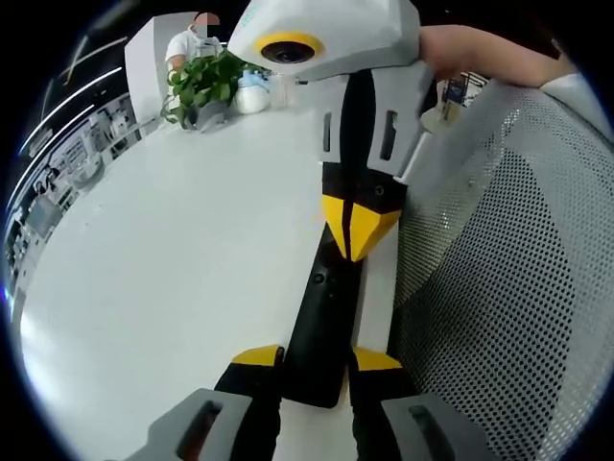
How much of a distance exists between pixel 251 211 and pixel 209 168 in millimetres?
161

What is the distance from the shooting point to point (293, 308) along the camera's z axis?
0.476 feet

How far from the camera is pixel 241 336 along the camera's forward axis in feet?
0.426

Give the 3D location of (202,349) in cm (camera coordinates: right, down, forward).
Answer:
(-8.7, 7.7, 12.1)

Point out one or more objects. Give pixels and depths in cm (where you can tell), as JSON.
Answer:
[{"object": "green potted plant", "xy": [204, 84]}, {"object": "white tabletop", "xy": [172, 251], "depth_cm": 17.9}, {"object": "slim black plastic remote control", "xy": [325, 327], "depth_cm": 12.8}]

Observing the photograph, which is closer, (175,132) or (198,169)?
(198,169)

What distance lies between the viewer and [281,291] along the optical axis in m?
0.154

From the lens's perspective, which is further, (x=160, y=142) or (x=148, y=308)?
(x=160, y=142)

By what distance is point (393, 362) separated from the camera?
8.3cm

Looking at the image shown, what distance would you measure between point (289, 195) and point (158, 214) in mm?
193

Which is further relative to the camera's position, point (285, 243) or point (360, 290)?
point (285, 243)

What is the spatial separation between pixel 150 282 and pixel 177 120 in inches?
24.28

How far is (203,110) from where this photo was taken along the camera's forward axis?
0.398m

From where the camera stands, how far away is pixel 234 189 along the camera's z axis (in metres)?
0.241

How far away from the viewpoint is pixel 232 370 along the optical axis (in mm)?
75

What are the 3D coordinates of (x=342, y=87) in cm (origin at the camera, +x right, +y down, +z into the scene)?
(1.5, -9.5, 9.3)

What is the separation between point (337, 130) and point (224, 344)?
0.547 ft

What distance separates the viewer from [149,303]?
140mm
